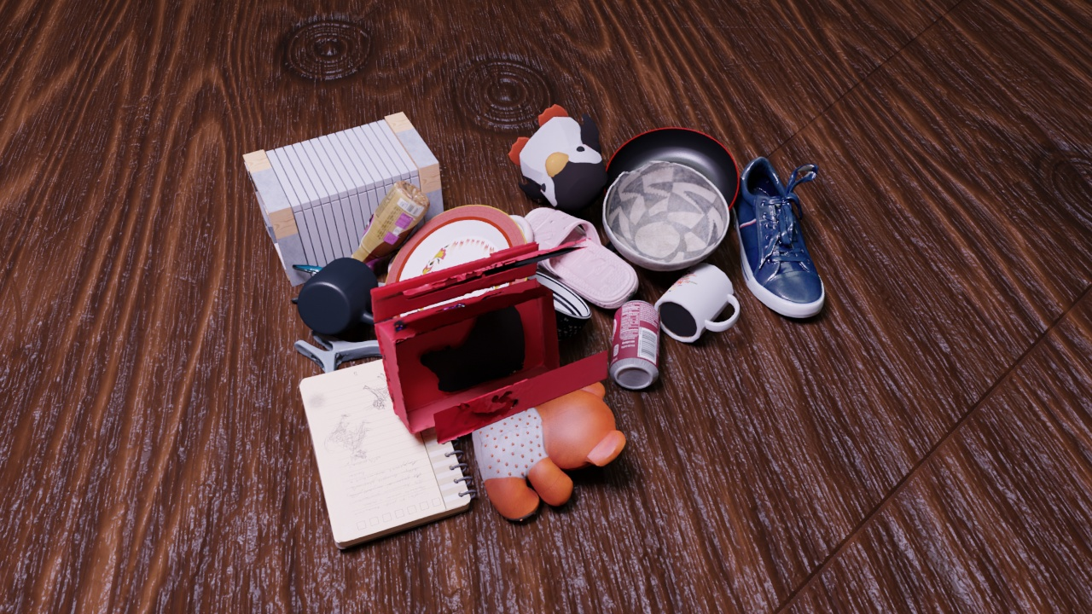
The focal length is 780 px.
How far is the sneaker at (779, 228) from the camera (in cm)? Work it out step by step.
Opposite edges: (766, 158), (776, 312)
Actual span across the view ≈ 22.9 cm
Span in the image = √((776 − 766)² + (312 − 158)²) = 154 px
Distance = focal length × actual span ÷ span in the image = 780 × 22.9 ÷ 154 = 116.0 cm
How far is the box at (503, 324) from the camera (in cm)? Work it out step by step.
Opposite edges: (455, 208), (508, 416)
Actual span across the view ≈ 24.1 cm
Span in the image = √((508 − 455)² + (416 − 208)²) = 215 px
Distance = focal length × actual span ÷ span in the image = 780 × 24.1 ÷ 215 = 87.4 cm
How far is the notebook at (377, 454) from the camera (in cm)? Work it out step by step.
Opposite edges: (362, 363), (408, 528)
Actual span across the view ≈ 20.7 cm
Span in the image = √((408 − 362)² + (528 − 363)²) = 171 px
Distance = focal length × actual span ÷ span in the image = 780 × 20.7 ÷ 171 = 94.4 cm
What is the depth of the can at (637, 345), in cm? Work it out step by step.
Opposite edges: (636, 300), (634, 390)
Actual span across the view ≈ 12.1 cm
Span in the image = √((636 − 634)² + (390 − 300)²) = 90 px
Distance = focal length × actual span ÷ span in the image = 780 × 12.1 ÷ 90 = 104.9 cm
